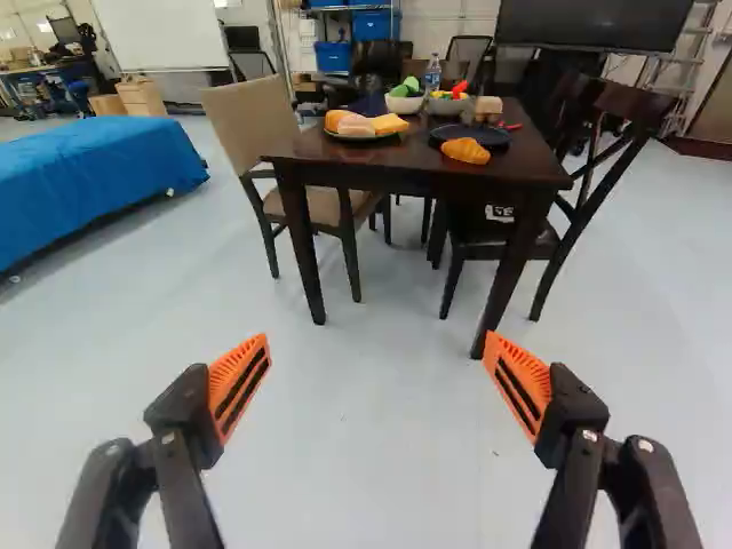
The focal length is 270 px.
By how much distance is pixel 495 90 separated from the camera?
3.375 metres

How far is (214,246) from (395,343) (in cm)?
123.0

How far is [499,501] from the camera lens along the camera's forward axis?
0.696 m

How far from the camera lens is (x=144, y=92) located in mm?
3888

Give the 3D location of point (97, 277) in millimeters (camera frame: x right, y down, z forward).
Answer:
(-1442, -38, 1376)

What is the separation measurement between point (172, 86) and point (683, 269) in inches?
256.17

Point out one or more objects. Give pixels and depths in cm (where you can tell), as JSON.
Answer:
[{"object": "dark chair", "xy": [595, 150]}, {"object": "beige chair", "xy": [254, 127], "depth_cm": 99.7}, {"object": "dark table", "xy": [395, 172], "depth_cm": 65.8}, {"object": "dark plate", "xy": [486, 136], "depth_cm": 78.0}, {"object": "orange-yellow croissant", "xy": [466, 150], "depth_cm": 64.4}, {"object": "bottle", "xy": [431, 74], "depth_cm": 102.9}]

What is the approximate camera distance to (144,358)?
1.021 metres

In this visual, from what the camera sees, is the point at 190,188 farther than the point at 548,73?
No

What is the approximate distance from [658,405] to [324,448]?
1082 millimetres

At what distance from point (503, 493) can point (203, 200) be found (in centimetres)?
241.2

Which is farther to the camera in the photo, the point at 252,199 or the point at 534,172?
the point at 252,199

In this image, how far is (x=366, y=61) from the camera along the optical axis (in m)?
2.830

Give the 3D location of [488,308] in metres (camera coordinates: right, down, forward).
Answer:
(0.358, 0.074, 0.864)

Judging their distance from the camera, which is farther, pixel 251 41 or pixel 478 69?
pixel 251 41

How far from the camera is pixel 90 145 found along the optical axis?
4.677ft

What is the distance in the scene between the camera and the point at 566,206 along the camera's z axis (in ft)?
3.007

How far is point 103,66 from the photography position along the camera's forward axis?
4269mm
